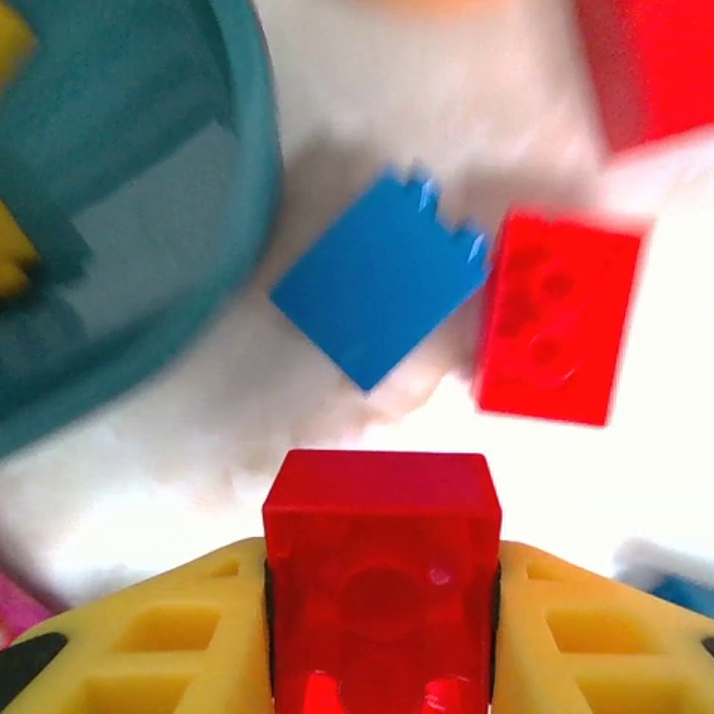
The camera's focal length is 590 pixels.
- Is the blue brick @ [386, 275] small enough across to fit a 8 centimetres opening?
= yep
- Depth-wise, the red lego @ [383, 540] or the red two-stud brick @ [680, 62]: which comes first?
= red lego
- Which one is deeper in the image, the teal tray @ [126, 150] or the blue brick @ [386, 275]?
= teal tray
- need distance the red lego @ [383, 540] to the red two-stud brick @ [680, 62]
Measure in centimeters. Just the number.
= 11.1
